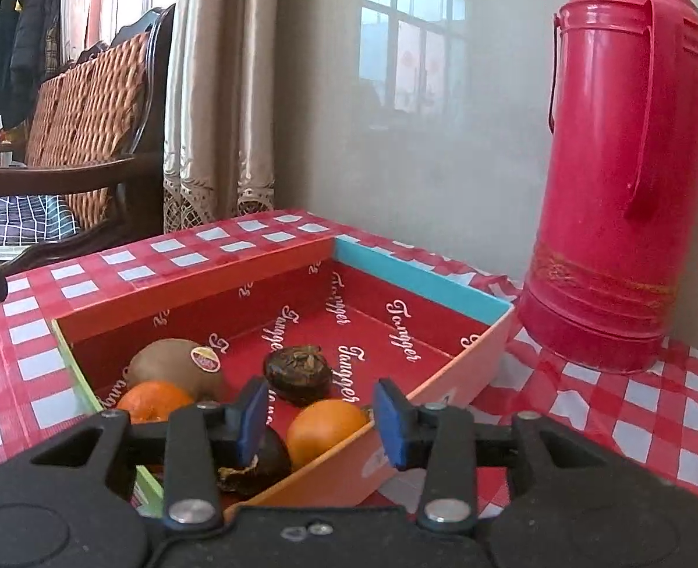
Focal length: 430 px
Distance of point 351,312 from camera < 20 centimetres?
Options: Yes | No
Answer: No
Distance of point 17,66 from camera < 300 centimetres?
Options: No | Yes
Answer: Yes
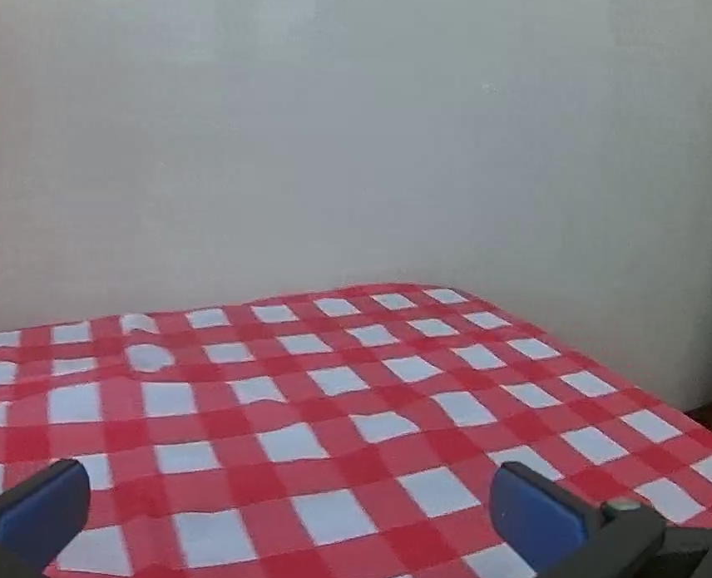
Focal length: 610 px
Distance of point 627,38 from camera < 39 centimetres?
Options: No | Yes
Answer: No
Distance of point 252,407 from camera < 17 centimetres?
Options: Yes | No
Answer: No
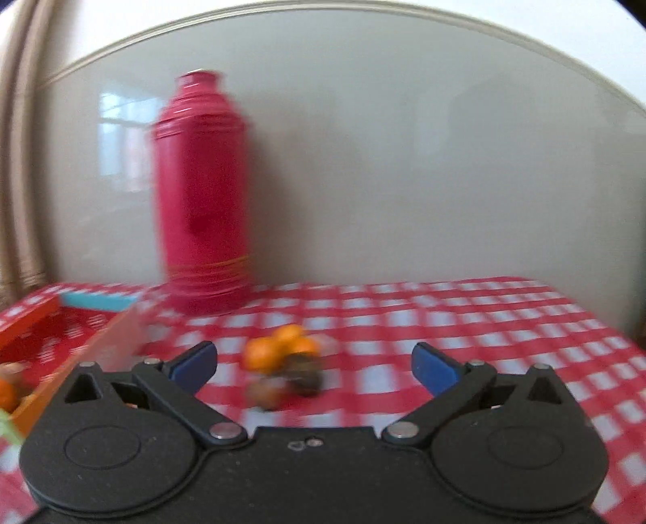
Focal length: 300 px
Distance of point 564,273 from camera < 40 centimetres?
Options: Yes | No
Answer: No
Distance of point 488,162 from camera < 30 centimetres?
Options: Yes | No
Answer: No
